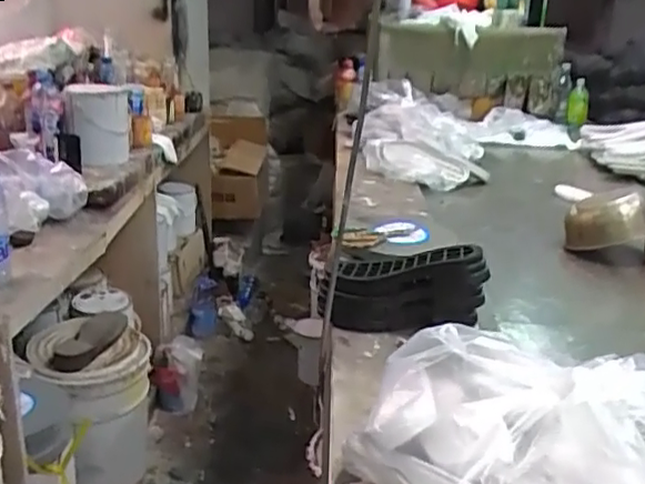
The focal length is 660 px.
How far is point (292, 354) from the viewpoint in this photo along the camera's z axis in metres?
2.248

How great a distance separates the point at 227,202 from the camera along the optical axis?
9.418 feet

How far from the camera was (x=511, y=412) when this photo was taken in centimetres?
52.8

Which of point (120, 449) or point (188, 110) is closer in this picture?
point (120, 449)

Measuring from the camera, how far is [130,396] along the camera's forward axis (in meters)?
1.493

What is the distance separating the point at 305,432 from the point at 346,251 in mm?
830

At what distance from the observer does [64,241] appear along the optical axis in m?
1.349

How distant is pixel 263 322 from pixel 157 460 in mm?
874

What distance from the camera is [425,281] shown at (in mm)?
946

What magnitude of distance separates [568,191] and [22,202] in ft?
4.998

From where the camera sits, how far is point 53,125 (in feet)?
4.928

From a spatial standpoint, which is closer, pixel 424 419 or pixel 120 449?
pixel 424 419

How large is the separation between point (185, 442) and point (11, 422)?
0.815m

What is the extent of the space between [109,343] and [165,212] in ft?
2.970

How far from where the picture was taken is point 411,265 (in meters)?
0.941

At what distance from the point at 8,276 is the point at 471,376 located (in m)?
0.889

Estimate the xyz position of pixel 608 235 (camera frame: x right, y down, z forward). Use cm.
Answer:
(60.7, -1.3, 140.2)

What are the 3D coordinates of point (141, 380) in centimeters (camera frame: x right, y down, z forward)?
(-41.0, 31.3, 150.3)

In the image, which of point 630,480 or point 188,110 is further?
point 188,110

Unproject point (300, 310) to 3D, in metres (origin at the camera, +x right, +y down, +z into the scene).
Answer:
(-0.088, 0.271, 2.627)

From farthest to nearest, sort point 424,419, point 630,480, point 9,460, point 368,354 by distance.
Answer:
point 9,460 > point 368,354 > point 424,419 > point 630,480

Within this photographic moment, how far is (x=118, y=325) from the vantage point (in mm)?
1570

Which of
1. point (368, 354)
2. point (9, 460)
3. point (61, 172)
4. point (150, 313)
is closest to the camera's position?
point (368, 354)
